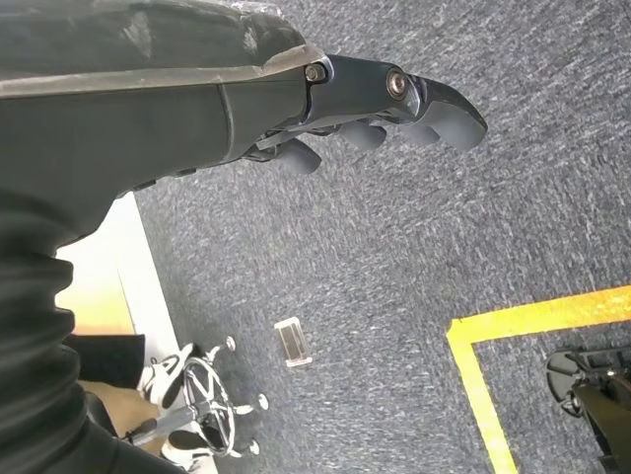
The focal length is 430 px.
dist the spot at pixel (544, 385) to the spot at pixel (263, 381)? [inches] Just the number.
25.4
From where this photo was taken, how far away is the spot at pixel (544, 385)? [inches] Just the number.
22.9
So how far away from us is the spot at pixel (141, 316) in this picture? [inches] Just the number.
50.1
